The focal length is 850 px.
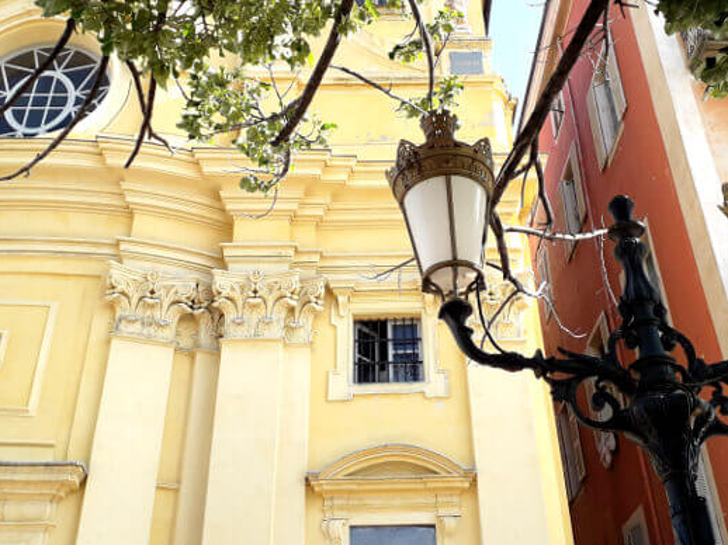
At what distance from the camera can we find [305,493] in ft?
29.4

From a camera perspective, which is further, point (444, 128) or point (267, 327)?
point (267, 327)

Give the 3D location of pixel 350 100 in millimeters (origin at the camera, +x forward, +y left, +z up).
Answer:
(11844, 182, 2392)

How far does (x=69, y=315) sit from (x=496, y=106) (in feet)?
20.1

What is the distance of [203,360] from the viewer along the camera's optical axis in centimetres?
998

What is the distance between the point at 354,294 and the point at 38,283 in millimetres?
3707

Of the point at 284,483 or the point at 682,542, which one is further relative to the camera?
the point at 284,483

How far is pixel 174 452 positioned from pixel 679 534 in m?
7.04

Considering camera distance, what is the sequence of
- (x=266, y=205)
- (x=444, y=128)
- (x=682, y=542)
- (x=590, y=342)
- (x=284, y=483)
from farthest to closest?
1. (x=590, y=342)
2. (x=266, y=205)
3. (x=284, y=483)
4. (x=444, y=128)
5. (x=682, y=542)

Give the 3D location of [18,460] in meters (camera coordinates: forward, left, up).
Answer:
(9.03, 3.53, -1.92)

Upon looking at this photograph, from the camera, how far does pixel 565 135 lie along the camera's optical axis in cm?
1622

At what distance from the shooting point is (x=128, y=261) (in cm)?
1033

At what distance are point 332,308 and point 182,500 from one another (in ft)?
8.95

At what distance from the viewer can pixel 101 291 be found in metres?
10.2

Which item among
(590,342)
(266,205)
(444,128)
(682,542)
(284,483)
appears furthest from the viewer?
(590,342)

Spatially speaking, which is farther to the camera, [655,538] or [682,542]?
[655,538]

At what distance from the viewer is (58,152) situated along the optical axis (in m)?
10.8

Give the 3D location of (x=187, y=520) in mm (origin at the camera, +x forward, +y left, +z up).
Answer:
(8990, 1811, -2555)

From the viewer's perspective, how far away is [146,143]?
35.3 feet

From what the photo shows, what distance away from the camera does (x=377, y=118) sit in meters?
11.7

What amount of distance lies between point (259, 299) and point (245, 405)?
50.2 inches

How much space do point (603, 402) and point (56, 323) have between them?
7721 millimetres

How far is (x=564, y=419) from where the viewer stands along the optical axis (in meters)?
15.5
